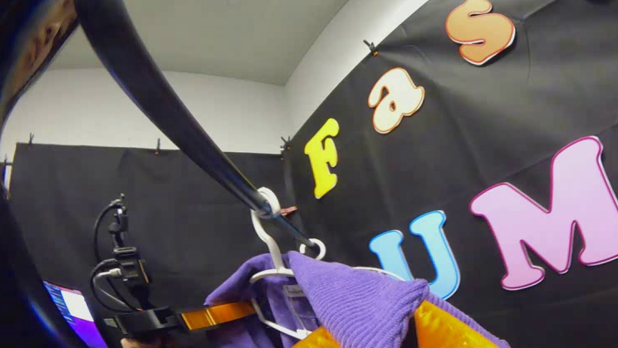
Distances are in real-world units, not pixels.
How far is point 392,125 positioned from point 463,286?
0.583 metres

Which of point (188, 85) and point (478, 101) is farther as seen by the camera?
point (188, 85)

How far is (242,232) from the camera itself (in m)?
1.263

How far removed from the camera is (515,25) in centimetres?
42.1

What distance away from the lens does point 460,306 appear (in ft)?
1.743

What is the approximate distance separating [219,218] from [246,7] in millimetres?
1682

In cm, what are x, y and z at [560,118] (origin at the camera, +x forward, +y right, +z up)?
(34.8, 49.5, 13.4)

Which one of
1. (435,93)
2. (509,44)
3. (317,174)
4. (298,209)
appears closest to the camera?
(509,44)

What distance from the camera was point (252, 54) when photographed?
7.017ft

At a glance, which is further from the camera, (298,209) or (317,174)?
(298,209)

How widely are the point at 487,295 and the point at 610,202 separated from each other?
0.383m

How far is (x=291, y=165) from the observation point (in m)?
1.385

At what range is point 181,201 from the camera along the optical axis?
1408 mm

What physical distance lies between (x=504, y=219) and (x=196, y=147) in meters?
0.594

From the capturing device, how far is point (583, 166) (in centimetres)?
29.9

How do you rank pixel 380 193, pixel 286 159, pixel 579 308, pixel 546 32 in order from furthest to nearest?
pixel 286 159
pixel 380 193
pixel 546 32
pixel 579 308

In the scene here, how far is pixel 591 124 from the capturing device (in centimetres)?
28.2

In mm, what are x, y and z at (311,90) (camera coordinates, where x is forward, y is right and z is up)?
(1991, -12, 732)

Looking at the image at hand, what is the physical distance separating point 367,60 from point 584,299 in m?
1.113

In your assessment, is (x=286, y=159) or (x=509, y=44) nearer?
(x=509, y=44)

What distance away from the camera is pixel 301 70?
2.217 meters

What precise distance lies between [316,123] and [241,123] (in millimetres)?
1106

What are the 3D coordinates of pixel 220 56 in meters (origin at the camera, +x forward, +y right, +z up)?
(2.081, -0.863, 1.132)
